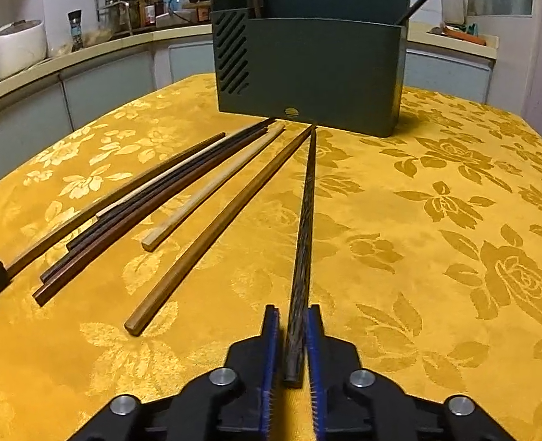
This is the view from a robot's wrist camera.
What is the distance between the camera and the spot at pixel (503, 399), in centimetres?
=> About 8.8 cm.
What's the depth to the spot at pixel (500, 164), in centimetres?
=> I'd estimate 25.7 cm.
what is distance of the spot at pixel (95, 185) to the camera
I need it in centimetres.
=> 24.2 cm or so.
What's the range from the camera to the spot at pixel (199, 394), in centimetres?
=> I'd say 7.0 cm.
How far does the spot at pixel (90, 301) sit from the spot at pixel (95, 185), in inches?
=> I'd say 5.3 in.
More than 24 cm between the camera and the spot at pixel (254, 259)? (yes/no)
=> no
